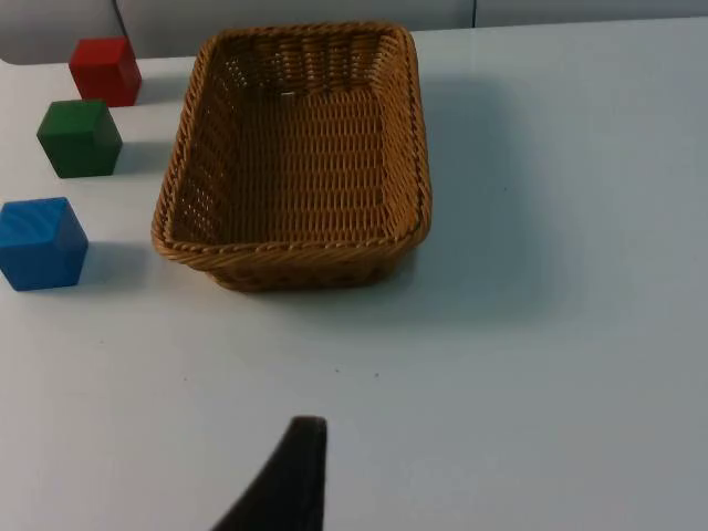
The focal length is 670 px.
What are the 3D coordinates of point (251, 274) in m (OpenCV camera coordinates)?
(-0.074, -0.007, 0.494)

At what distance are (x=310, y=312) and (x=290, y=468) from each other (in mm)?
408

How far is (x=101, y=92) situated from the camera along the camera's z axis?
2.248 feet

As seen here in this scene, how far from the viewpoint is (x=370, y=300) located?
0.507 m

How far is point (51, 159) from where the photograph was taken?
23.99 inches

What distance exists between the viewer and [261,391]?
461 millimetres

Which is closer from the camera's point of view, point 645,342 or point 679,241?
point 645,342

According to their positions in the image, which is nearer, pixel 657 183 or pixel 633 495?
pixel 633 495

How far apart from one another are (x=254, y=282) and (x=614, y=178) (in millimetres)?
317

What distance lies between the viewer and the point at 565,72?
0.686 metres

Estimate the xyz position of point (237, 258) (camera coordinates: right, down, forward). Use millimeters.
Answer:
(-79, -18, 461)

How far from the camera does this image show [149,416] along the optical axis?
0.454 meters

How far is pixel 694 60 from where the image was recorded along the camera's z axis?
68.5 centimetres

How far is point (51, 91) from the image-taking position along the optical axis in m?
0.726

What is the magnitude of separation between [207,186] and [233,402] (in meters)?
0.192

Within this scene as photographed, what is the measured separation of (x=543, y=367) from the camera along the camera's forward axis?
1.502 ft

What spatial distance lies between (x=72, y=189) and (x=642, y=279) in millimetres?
488

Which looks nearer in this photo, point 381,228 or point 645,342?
point 645,342

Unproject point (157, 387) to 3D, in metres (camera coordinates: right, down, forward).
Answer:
(-0.135, 0.071, 0.469)

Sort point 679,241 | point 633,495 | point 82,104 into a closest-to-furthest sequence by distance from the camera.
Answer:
point 633,495
point 679,241
point 82,104

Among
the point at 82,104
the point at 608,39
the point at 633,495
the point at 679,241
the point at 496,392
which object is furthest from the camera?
the point at 608,39

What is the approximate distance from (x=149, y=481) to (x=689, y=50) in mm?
655

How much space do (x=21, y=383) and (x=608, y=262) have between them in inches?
17.25
